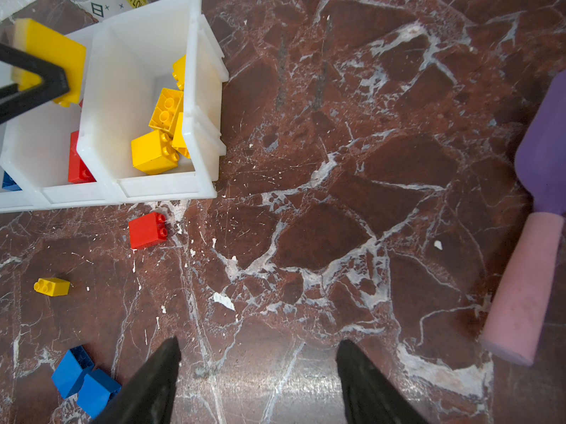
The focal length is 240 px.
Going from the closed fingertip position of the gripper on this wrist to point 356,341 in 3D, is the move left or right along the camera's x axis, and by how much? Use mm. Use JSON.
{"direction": "right", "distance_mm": 75}

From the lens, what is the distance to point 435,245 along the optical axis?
0.220 m

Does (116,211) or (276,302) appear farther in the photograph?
(116,211)

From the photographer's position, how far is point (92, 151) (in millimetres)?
215

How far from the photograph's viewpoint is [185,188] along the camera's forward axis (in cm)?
23.4

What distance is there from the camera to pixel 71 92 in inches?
5.95

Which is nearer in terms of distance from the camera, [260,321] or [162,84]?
[260,321]

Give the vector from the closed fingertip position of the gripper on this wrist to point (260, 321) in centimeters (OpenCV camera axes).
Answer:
(-1.1, 5.0, 14.1)

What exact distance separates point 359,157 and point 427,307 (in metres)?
0.135

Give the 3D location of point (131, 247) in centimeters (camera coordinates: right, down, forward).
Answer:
(-17.6, 3.9, 25.9)

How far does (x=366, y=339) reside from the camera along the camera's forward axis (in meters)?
0.216

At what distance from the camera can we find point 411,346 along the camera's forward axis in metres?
0.210

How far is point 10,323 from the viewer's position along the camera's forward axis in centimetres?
29.2

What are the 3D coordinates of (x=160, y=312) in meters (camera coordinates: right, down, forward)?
(-0.138, 0.106, 0.255)

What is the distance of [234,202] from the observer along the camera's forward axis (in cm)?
26.1

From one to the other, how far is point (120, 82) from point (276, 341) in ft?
1.010

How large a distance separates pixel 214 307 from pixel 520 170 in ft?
0.936

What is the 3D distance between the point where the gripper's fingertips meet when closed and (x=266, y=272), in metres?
0.148

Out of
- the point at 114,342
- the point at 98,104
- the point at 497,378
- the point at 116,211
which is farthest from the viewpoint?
the point at 116,211

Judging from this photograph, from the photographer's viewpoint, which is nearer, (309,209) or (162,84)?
(309,209)

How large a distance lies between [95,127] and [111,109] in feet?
0.107

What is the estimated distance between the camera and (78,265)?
11.29 inches

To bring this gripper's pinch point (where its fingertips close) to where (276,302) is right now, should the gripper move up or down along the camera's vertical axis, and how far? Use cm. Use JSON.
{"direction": "down", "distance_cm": 3.2}

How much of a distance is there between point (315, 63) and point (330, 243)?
187 millimetres

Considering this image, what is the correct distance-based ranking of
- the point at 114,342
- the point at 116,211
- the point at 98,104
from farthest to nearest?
the point at 116,211
the point at 114,342
the point at 98,104

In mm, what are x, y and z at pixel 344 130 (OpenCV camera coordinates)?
(60, -77, 252)

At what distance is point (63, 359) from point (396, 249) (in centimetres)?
37.9
